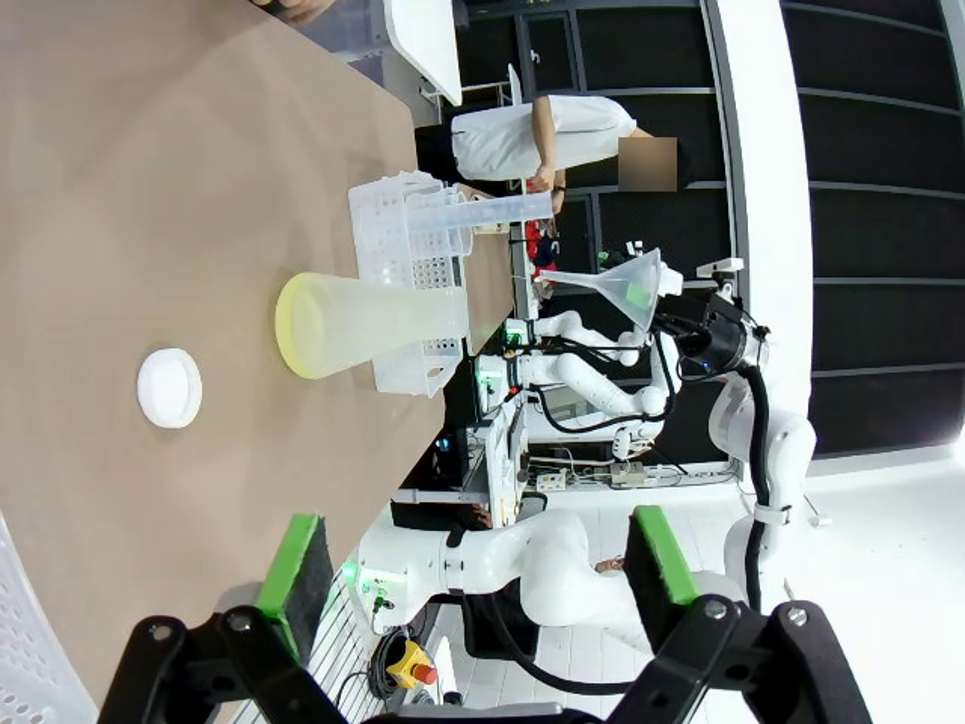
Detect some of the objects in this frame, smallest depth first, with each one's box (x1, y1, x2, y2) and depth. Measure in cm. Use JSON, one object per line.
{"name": "white round lid", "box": [137, 348, 202, 428], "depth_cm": 32.2}
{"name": "white plastic basket", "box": [348, 172, 472, 397], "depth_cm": 64.9}
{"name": "red emergency stop button", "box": [412, 664, 437, 685], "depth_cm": 94.8}

